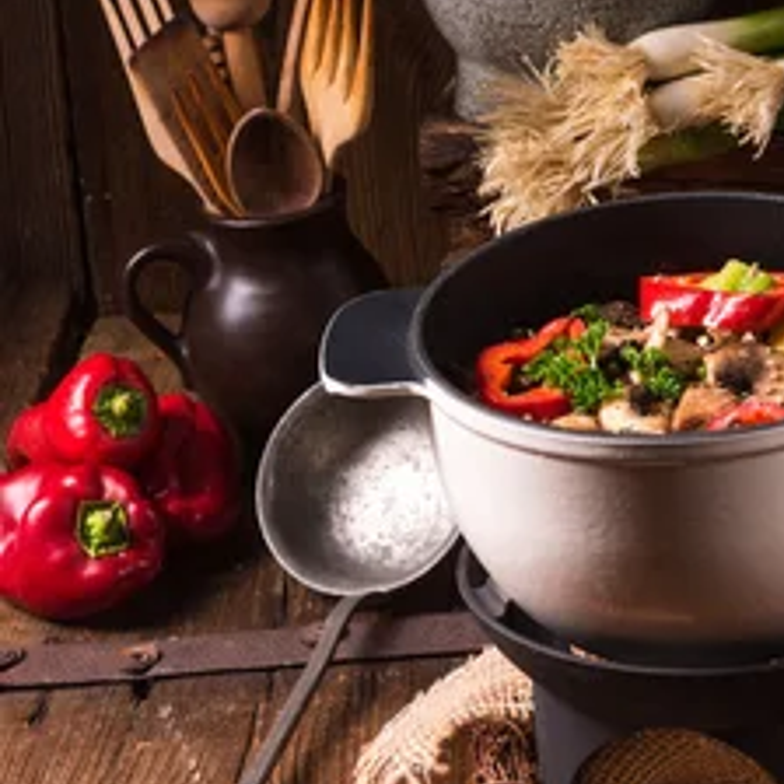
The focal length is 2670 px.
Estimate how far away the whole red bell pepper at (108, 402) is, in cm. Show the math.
Endpoints: (45, 409), (158, 409)
Actual size ≈ 11.6 cm
Size in the image = 158 - 45 = 113 px
Depth = focal length × actual size / size in the image = 2670 × 11.6 / 113 = 274.1 cm
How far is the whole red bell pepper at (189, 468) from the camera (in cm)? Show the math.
Endpoints: (187, 392), (187, 544)
Actual size ≈ 15.8 cm
Size in the image = 544 - 392 = 152 px
Depth = focal length × actual size / size in the image = 2670 × 15.8 / 152 = 277.5 cm
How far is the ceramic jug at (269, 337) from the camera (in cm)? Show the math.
Endpoints: (156, 348), (340, 193)
Actual size ≈ 25.6 cm
Size in the image = √((340 - 156)² + (348 - 193)²) = 241 px
Depth = focal length × actual size / size in the image = 2670 × 25.6 / 241 = 283.6 cm
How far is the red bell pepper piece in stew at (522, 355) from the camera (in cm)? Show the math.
Endpoints: (548, 321), (548, 423)
Actual size ≈ 8.3 cm
Size in the image = 423 - 321 = 102 px
Depth = focal length × actual size / size in the image = 2670 × 8.3 / 102 = 217.3 cm
